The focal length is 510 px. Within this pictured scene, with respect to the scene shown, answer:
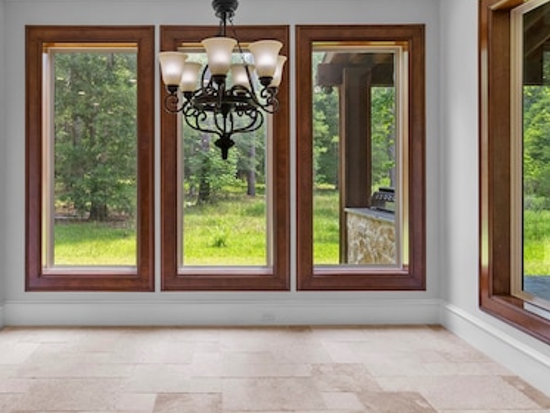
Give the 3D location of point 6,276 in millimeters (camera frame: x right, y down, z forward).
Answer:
(-2292, 603, 4154)

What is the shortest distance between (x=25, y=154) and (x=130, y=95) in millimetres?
1028

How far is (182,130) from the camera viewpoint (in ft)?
14.4

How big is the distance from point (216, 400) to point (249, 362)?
651 mm

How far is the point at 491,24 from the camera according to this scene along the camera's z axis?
3.80 m

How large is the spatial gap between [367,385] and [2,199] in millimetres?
3186

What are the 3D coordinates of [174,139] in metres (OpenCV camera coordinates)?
(-0.86, -0.58, 4.30)

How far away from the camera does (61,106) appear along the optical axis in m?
4.30

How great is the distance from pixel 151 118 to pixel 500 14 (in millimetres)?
2739

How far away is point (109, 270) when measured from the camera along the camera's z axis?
438 centimetres

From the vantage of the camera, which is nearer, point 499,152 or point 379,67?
point 499,152

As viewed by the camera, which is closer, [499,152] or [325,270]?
[499,152]

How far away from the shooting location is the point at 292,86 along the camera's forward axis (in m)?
4.40

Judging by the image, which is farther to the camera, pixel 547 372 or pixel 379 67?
pixel 379 67

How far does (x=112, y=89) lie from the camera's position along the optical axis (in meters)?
4.31

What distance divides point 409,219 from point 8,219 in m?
3.46

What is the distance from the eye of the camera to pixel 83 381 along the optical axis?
124 inches

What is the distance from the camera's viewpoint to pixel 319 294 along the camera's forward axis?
178 inches

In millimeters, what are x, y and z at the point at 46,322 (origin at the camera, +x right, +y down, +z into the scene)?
(-1953, 992, 4214)

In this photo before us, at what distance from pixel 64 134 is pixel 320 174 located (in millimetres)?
2285

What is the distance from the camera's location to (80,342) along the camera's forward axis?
3845mm
